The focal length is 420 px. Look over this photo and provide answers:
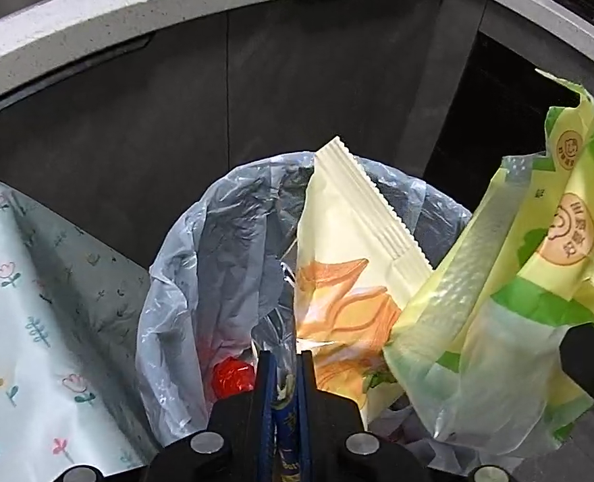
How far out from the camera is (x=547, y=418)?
0.121 meters

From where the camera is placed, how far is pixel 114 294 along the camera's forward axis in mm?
455

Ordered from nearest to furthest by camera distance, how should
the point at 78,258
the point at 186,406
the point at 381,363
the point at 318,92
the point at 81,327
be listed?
1. the point at 381,363
2. the point at 186,406
3. the point at 81,327
4. the point at 78,258
5. the point at 318,92

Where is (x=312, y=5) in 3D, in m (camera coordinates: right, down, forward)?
(0.023, -0.334, 0.522)

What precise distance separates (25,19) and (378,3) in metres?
0.531

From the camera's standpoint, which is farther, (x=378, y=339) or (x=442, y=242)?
(x=442, y=242)

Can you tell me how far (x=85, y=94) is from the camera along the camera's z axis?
0.391 metres

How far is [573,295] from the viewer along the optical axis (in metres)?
0.102

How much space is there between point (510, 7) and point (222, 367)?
755 mm

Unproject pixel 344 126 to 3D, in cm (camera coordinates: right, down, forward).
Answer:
(9.5, -22.7, 80.0)

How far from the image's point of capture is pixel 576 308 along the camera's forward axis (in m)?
0.103

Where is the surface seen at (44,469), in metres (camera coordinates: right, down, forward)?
(-0.129, 0.116, 0.159)

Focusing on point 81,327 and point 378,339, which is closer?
point 378,339

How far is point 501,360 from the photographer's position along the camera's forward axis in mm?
108

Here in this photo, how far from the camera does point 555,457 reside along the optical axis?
855 millimetres

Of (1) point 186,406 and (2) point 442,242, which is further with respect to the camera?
(2) point 442,242

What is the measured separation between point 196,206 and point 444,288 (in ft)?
0.549

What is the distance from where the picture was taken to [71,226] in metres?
0.383

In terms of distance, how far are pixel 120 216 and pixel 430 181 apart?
0.775 meters

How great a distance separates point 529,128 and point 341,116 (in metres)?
0.392

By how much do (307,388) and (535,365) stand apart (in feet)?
0.233

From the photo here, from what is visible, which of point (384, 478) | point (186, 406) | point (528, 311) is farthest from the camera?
point (186, 406)

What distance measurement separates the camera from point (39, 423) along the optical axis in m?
0.174
